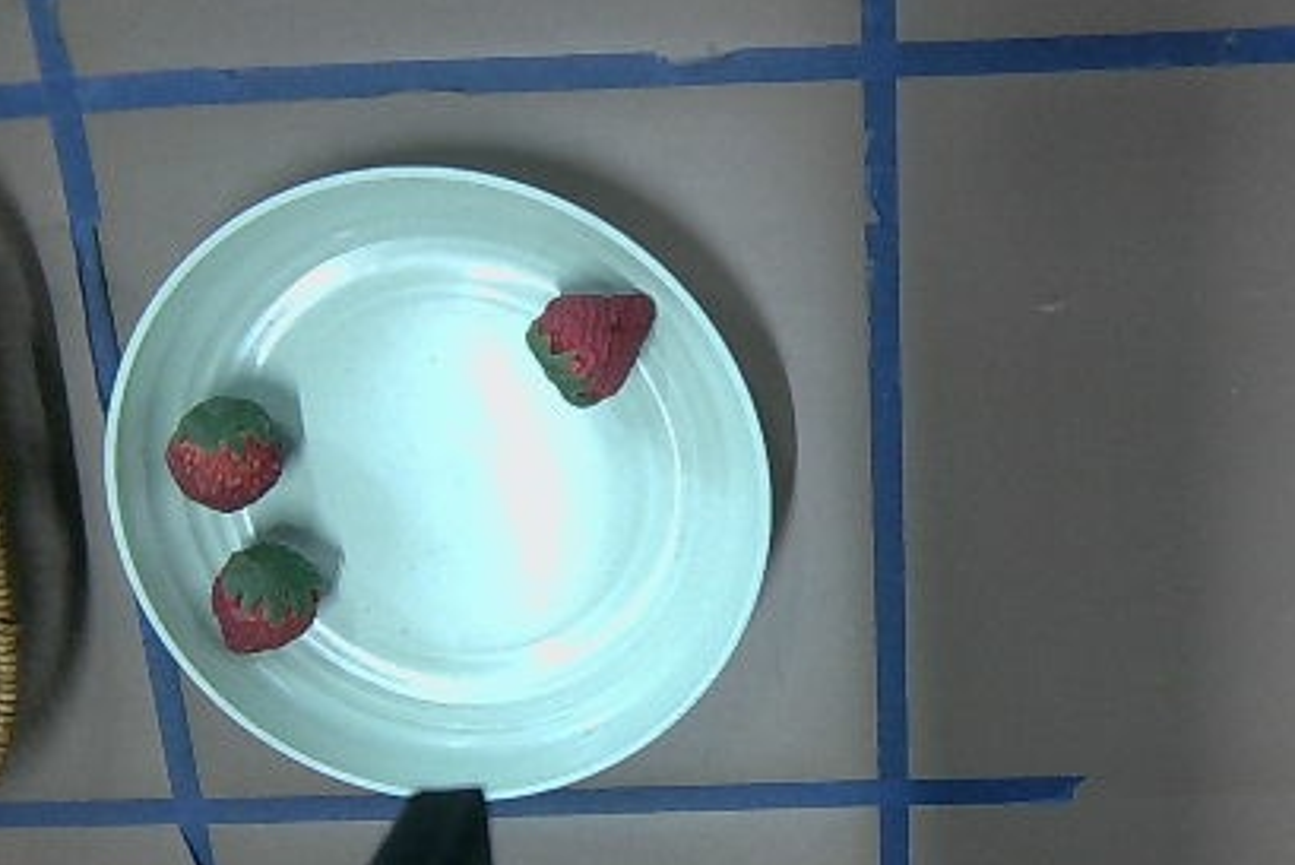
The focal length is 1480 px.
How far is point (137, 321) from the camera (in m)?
0.450
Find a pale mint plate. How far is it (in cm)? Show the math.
Position in the image: (543, 565)
Opposite edges: (109, 481), (767, 481)
Apparent span = 767 − 109 = 658 px
Actual span ≈ 19.6 cm
Depth = focal length × actual span / apparent span = 1480 × 19.6 / 658 = 44.1 cm
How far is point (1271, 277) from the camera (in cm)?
44.1
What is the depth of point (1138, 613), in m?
0.473
